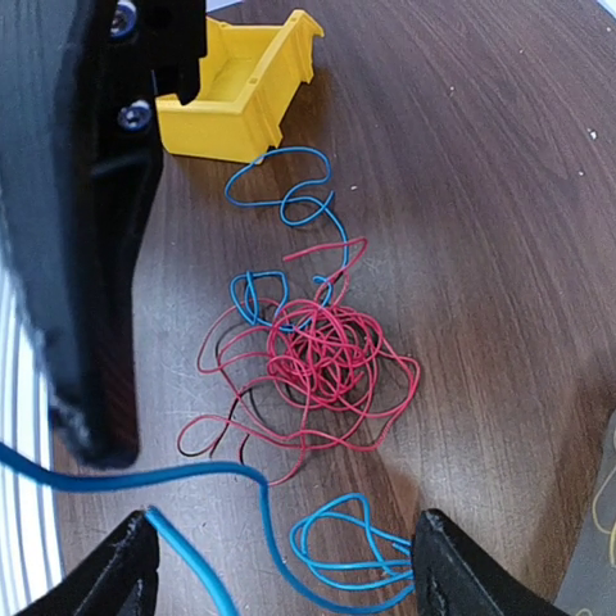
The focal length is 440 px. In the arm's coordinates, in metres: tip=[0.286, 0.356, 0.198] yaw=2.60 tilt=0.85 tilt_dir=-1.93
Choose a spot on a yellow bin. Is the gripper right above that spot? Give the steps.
Yellow bin: pixel (230, 109)
Spot straight below the gripper: (344, 504)
Error right in the picture ≈ -0.057 m
Error up in the picture ≈ 0.262 m
Picture right, in the arm's axes = (cos(yaw), sin(yaw)) = (cos(2.60), sin(2.60)) = (-0.857, 0.516)
Picture up, in the arm's axes = (-sin(yaw), cos(yaw)) = (-0.516, -0.857)
Move = error right × picture right + error up × picture up = -0.057 × (-0.857, 0.516) + 0.262 × (-0.516, -0.857) = (-0.086, -0.254) m
Goal = tip + move = (0.286, 0.356) + (-0.086, -0.254) = (0.200, 0.102) m
Distance to move = √((-0.086)² + (-0.254)²) = 0.268 m
Lined up (within 0.02 m)? 0.268 ≥ 0.02, so no
